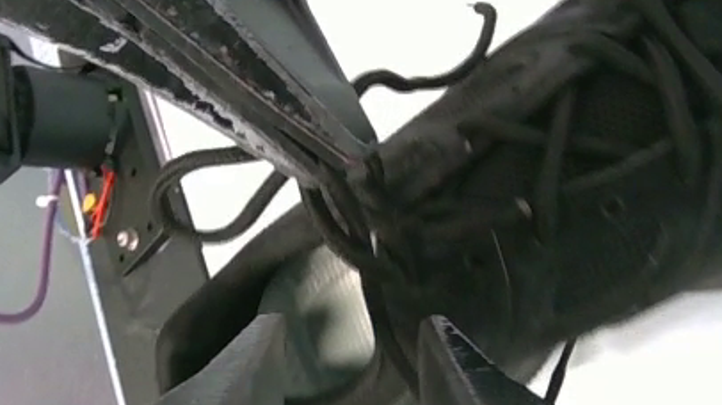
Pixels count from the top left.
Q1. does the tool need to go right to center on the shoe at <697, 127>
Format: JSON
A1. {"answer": true}

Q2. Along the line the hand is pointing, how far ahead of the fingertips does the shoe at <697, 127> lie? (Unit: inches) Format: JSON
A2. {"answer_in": 1}

